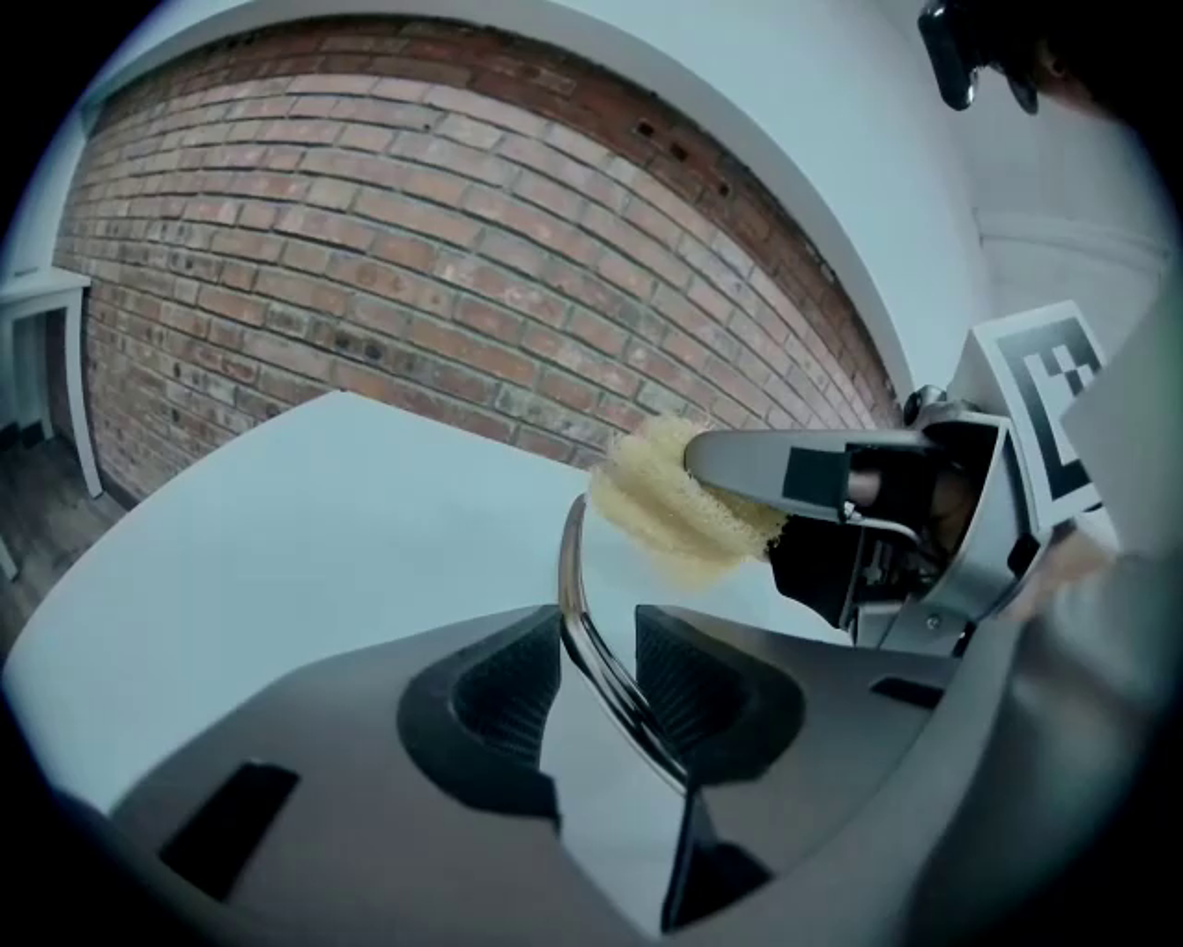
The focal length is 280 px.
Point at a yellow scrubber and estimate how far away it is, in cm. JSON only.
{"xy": [699, 531], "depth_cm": 13.4}
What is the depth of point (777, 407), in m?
0.648
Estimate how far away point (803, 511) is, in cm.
8.8
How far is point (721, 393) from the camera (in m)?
0.586
